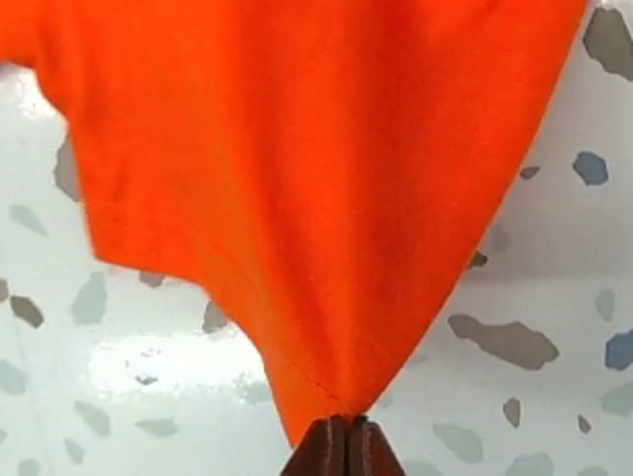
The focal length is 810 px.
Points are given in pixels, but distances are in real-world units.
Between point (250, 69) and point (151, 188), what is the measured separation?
5.1cm

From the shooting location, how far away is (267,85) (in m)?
0.224

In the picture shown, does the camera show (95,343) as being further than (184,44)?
Yes

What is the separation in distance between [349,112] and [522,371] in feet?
0.282

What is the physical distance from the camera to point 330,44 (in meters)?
0.218

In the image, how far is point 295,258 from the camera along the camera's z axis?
22.3 centimetres

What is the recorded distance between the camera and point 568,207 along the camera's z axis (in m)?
0.215

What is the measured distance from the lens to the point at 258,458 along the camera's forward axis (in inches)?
10.08

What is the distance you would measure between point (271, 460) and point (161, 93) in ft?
0.383

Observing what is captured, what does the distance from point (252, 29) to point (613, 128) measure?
98 millimetres

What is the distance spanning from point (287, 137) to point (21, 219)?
0.103m

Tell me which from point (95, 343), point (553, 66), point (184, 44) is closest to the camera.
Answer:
point (553, 66)

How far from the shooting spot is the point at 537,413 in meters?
0.224

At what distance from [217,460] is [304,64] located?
12.8 centimetres

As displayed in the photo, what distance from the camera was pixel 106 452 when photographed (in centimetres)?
27.5

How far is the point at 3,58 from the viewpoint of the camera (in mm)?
262

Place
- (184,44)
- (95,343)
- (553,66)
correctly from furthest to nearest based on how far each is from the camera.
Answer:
1. (95,343)
2. (184,44)
3. (553,66)

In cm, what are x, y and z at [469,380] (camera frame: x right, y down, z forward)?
(4.4, 4.1, 23.0)

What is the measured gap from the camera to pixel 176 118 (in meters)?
0.243

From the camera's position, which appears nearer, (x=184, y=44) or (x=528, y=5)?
(x=528, y=5)

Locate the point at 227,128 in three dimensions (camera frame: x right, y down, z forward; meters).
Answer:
(-0.024, -0.029, 0.226)

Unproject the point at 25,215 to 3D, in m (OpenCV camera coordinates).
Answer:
(-0.095, -0.007, 0.272)

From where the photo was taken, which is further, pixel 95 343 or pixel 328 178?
pixel 95 343
